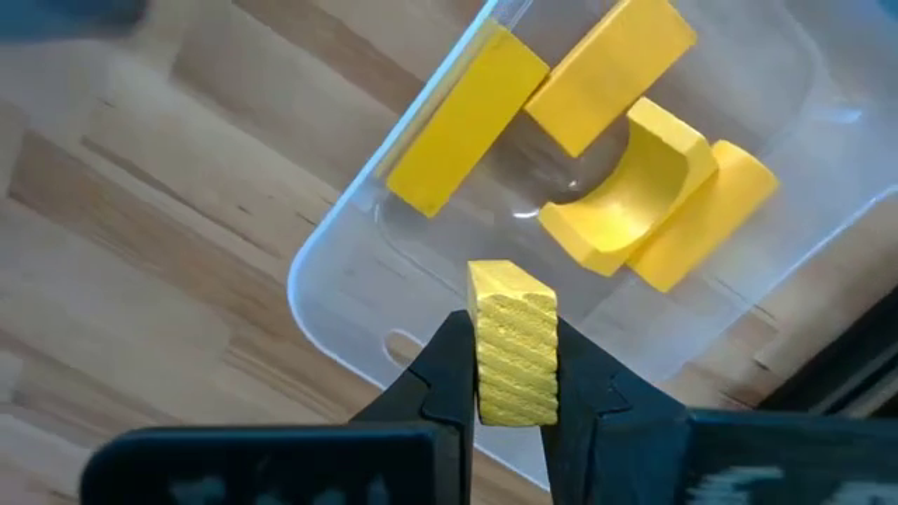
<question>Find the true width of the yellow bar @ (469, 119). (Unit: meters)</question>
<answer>0.025 meters</answer>
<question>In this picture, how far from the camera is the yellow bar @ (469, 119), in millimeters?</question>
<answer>173 millimeters</answer>
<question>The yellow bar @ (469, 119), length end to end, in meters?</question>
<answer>0.074 meters</answer>
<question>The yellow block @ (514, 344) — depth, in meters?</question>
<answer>0.082 meters</answer>
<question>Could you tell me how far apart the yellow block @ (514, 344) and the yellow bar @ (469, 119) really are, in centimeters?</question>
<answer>11.4 centimeters</answer>
